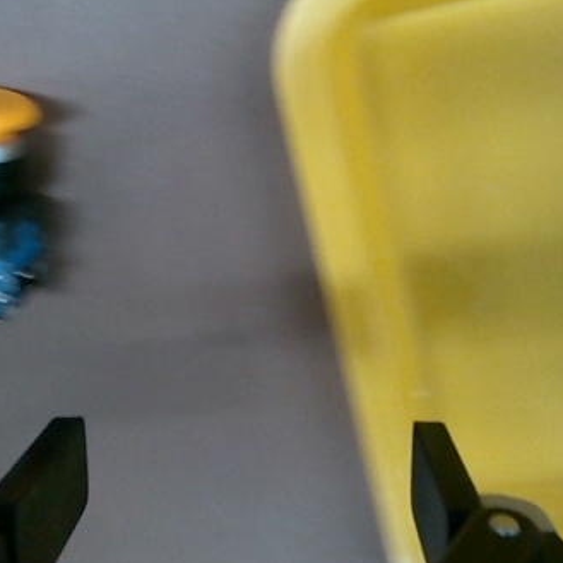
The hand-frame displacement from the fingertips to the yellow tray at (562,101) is 4.0 inches right, 3.4 inches up and 2.7 inches forward.
